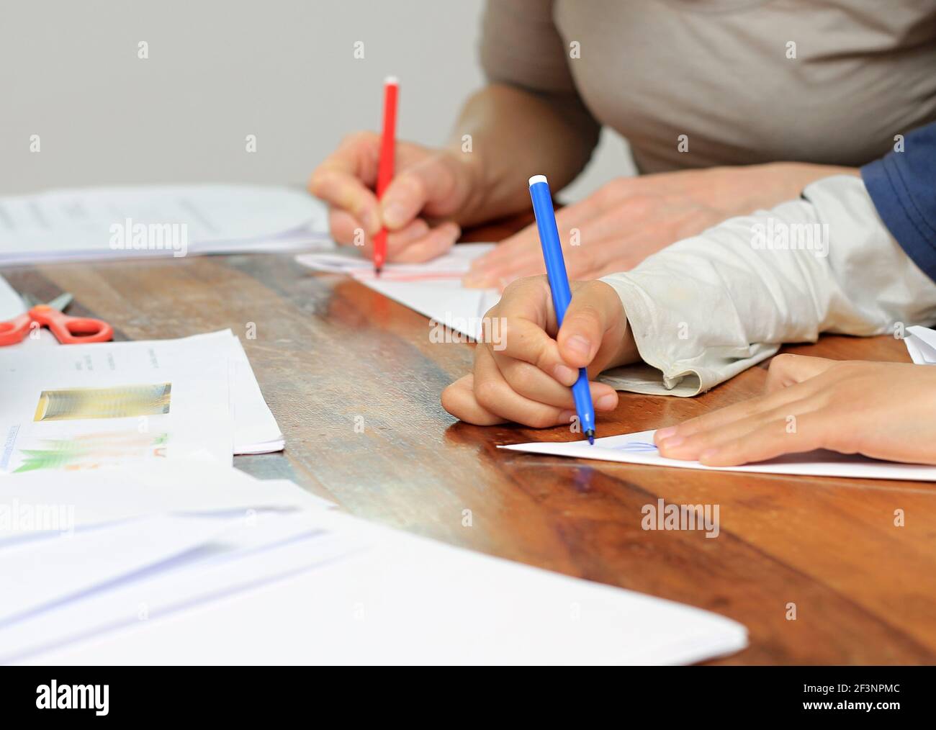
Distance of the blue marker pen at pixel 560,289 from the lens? about 83.8 cm
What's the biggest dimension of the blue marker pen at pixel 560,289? about 13.8 cm
